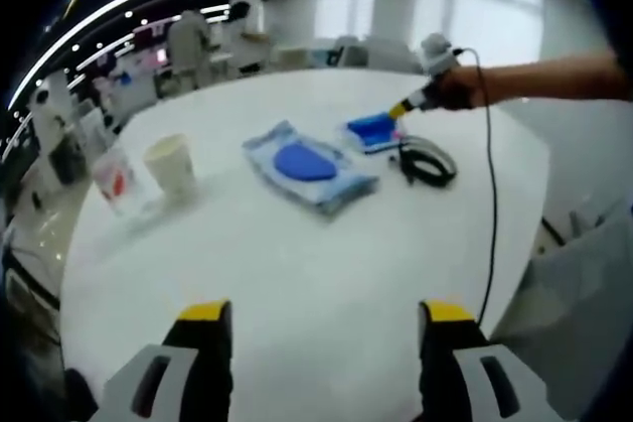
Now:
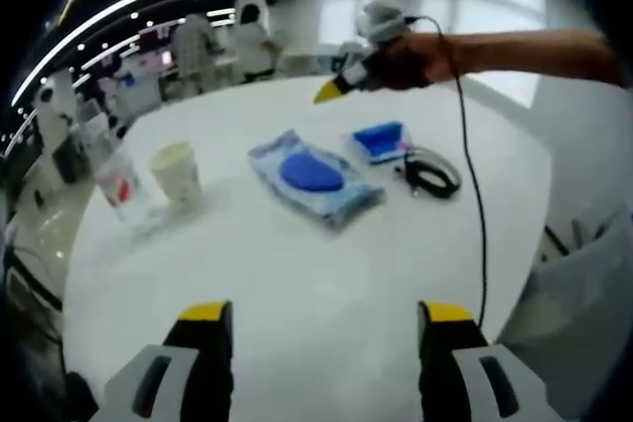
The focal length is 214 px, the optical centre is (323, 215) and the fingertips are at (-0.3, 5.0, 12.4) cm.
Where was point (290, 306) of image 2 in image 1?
[285, 298]
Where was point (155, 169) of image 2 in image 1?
[150, 162]
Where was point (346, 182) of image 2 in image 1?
[340, 172]
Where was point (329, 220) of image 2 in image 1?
[323, 208]
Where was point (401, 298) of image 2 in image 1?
[398, 290]
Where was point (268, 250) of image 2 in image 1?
[262, 240]
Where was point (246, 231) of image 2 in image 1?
[239, 221]
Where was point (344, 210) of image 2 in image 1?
[338, 199]
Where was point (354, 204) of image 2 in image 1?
[348, 193]
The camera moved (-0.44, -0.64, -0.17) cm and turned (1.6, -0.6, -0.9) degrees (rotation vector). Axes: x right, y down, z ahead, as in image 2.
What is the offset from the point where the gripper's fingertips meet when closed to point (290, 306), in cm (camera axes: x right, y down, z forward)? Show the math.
In image 1: (285, 298)
Lens distortion: small
With the camera's turn undone = (285, 298) rotated by (-1.6, 0.6, 0.9) degrees = (286, 304)
Disparity in x = 286 - 290 = -4 px, too small to triangulate
Estimated depth: about 18.7 cm
Right of the camera: about -3.2 cm
Down from the camera: about 8.5 cm
From the fingertips = (right, down, depth) - fingertips = (-3.2, 8.5, 18.7) - (-0.3, 5.0, 12.4) = (-2.9, 3.5, 6.3) cm
Would closing now pinch that exact spot? no
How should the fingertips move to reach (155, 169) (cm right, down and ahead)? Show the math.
In image 1: (150, 162)
Lens distortion: too large to triangulate
Estimated depth: about 19.9 cm
Right of the camera: about -20.8 cm
Down from the camera: about -5.7 cm
From the fingertips = (right, down, depth) - fingertips = (-20.8, -5.7, 19.9) - (-0.3, 5.0, 12.4) = (-20.5, -10.7, 7.5) cm
Would closing now pinch that exact spot? no
